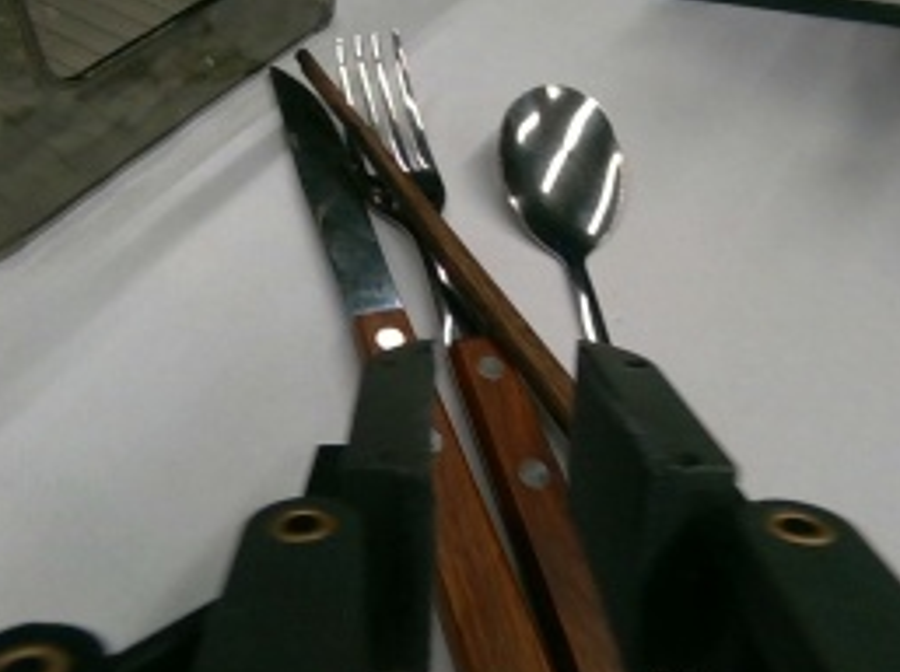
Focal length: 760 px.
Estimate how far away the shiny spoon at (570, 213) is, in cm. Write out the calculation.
True span ≈ 2.7 cm
Opposite edges: (516, 213), (614, 213)
Span in the image = 614 - 516 = 98 px
Distance from the camera = focal length * true span / span in the image = 760 * 2.7 / 98 = 20.9 cm
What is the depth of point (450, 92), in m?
0.241
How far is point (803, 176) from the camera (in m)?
0.232
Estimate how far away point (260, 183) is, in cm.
20.7
